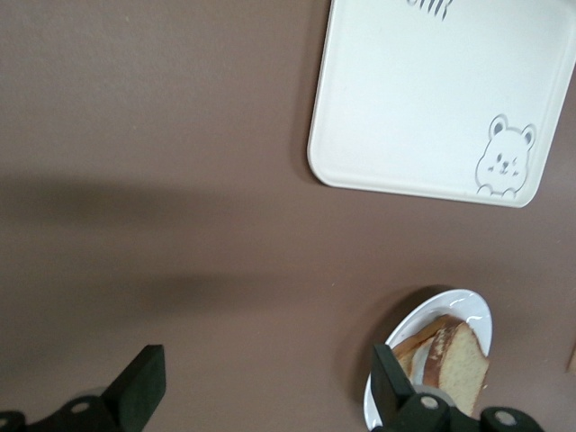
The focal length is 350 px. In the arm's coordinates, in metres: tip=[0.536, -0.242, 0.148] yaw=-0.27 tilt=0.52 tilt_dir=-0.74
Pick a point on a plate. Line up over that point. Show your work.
Plate: pixel (466, 305)
Going straight down, the gripper lands at: (196, 247)
Gap right in the picture ≈ 0.323 m
Gap up in the picture ≈ -0.137 m
Picture right, in the arm's axes = (cos(yaw), sin(yaw)) = (cos(-0.27), sin(-0.27)) = (0.964, -0.267)
Picture up, in the arm's axes = (-sin(yaw), cos(yaw)) = (0.267, 0.964)
Move = gap right × picture right + gap up × picture up = 0.323 × (0.964, -0.267) + (-0.137) × (0.267, 0.964) = (0.275, -0.218) m
New position = tip + move = (0.536, -0.242) + (0.275, -0.218) = (0.811, -0.460) m
Distance to move = √(0.275² + (-0.218)²) = 0.351 m
Already lined up (within 0.02 m)? 0.351 ≥ 0.02, so no
